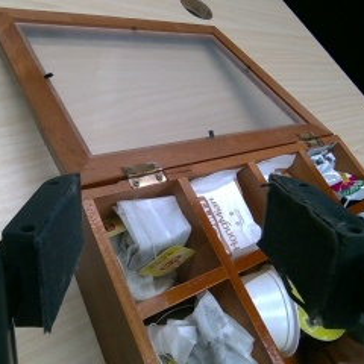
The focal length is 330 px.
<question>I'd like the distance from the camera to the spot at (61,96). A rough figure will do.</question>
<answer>25 cm</answer>
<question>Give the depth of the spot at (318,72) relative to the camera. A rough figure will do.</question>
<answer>52 cm</answer>
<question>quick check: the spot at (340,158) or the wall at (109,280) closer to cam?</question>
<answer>The wall at (109,280)</answer>
